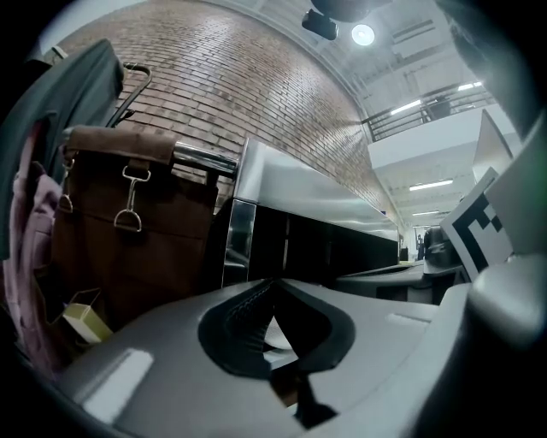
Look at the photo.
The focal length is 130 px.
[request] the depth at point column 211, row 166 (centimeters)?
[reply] Approximately 12.4 cm
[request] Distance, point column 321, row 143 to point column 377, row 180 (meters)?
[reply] Approximately 2.154 m
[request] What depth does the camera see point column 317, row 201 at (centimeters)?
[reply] Approximately 17.6 cm
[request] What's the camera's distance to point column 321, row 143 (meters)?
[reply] Approximately 1.122 m
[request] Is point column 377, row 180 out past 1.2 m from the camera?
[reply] Yes
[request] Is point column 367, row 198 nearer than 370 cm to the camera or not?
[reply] Yes
